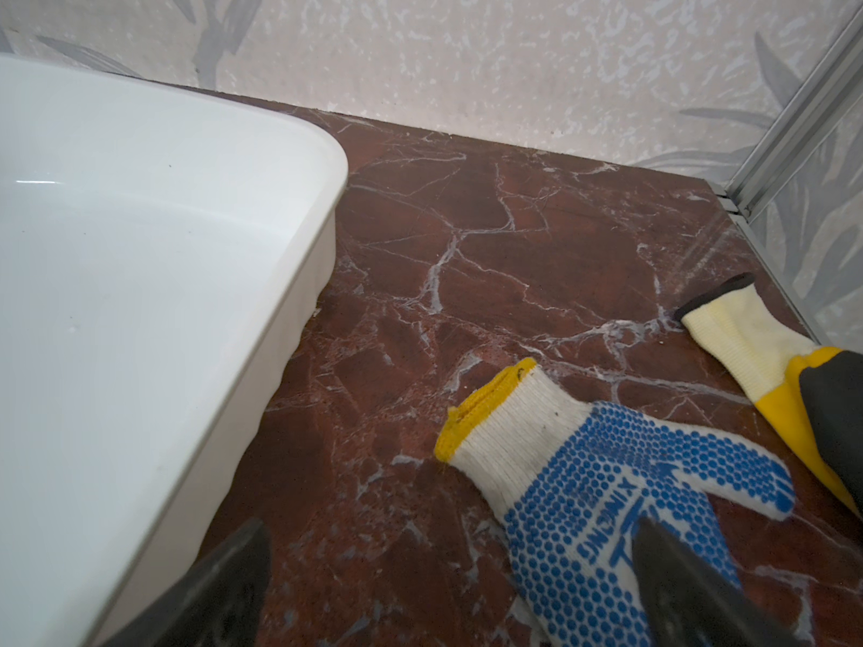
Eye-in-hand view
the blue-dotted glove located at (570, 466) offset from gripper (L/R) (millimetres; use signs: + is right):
+55
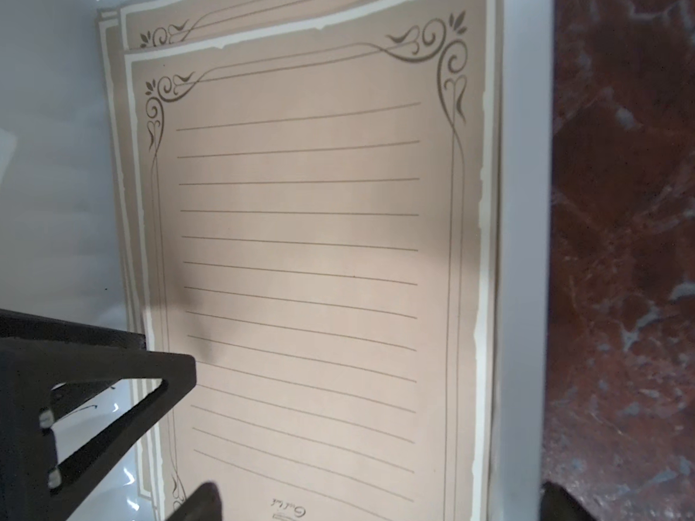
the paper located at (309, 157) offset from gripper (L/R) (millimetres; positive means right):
-29
